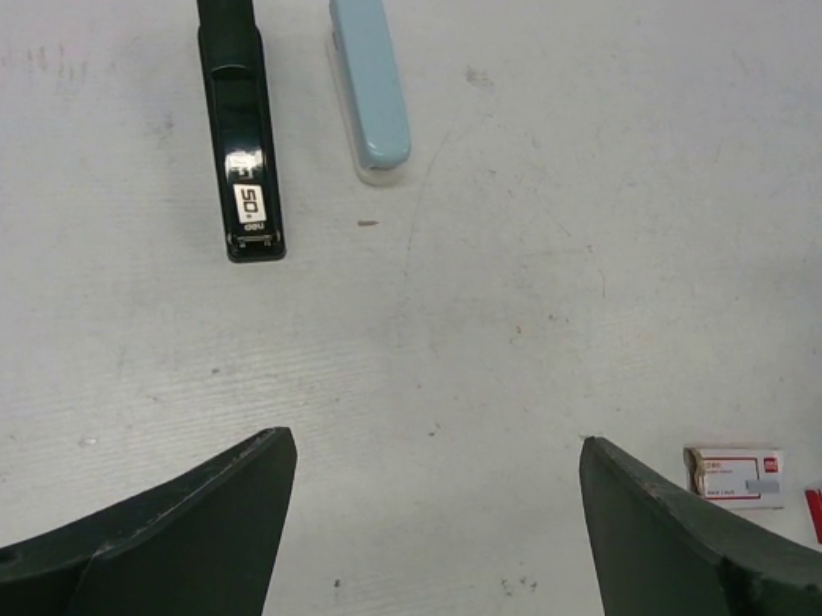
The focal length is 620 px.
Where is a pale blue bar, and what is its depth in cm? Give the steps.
Position in the image: (372, 87)
Edge pixels: (343, 84), (399, 74)
Size in the image = √((399 - 343)² + (84 - 74)²) = 57 px
Physical size ≈ 3.2 cm
Depth = focal length · physical size / size in the image = 620 · 3.2 / 57 = 34.8 cm
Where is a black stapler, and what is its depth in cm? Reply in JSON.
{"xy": [241, 150], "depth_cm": 32.2}
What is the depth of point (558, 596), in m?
0.365
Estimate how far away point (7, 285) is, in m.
0.318
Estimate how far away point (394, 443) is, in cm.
35.6
